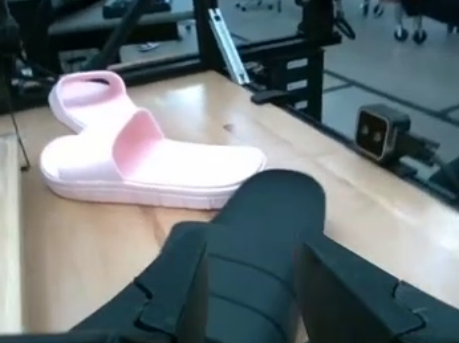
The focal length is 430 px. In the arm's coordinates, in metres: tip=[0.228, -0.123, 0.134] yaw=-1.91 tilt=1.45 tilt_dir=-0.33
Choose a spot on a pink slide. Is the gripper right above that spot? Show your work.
Pink slide: at (117, 163)
Where the gripper would land: below the picture
Gap right in the picture ≈ -0.109 m
Gap up in the picture ≈ 0.270 m
Picture right, in the arm's axes = (cos(yaw), sin(yaw)) = (cos(-1.91), sin(-1.91)) = (-0.333, -0.943)
Picture up, in the arm's axes = (-sin(yaw), cos(yaw)) = (0.943, -0.333)
Move = gap right · picture right + gap up · picture up = -0.109 · (-0.333, -0.943) + 0.270 · (0.943, -0.333) = (0.291, 0.013) m
New position = tip + move = (0.228, -0.123) + (0.291, 0.013) = (0.519, -0.110) m
Distance to move = √(0.291² + 0.013²) = 0.291 m
Lined up (within 0.02 m)? 0.291 ≥ 0.02, so no
